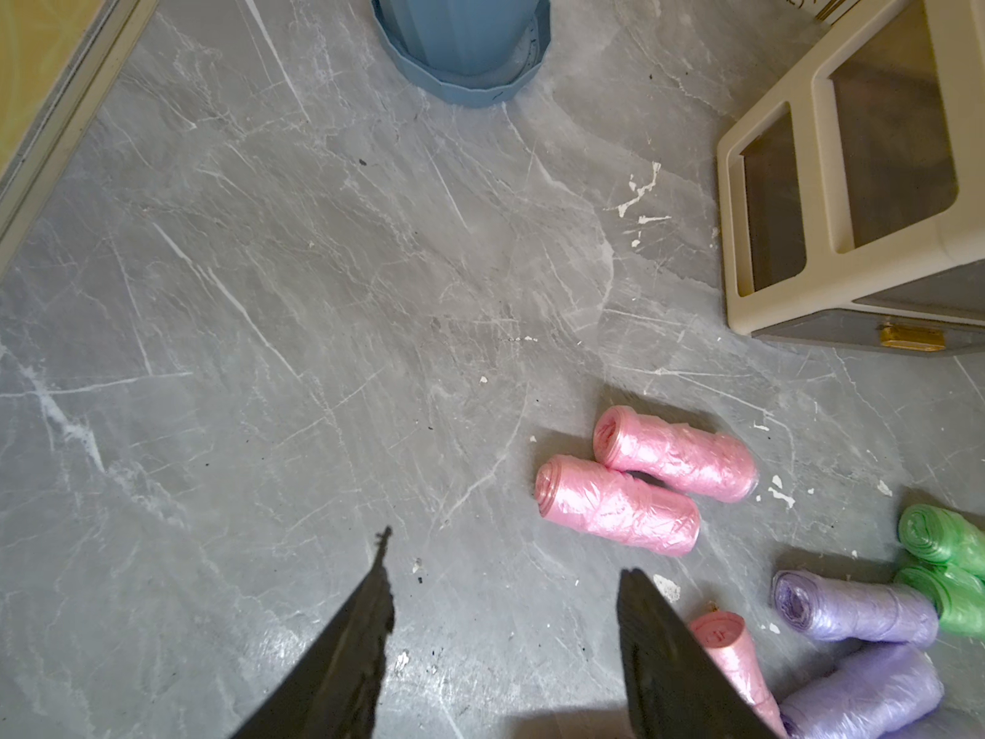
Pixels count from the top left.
Input: what move in the camera's directions, left/right, up/down and forward/back, gets the pink roll at (x=592, y=499) to where the green roll at (x=982, y=611) is?
Output: Right: 282 millimeters, down: 88 millimeters and forward: 43 millimeters
Input: As pictured, is the lilac roll at (x=830, y=609) to the right or the left of the gripper fingers?
Output: Right
Input: Advancing 50 millimeters: do the gripper fingertips pass the lilac roll at (x=830, y=609)? Return a boolean.
Output: False
Input: Which vertical direction in the image takes the gripper away from the lilac roll at (x=830, y=609), down or up?
Output: Up
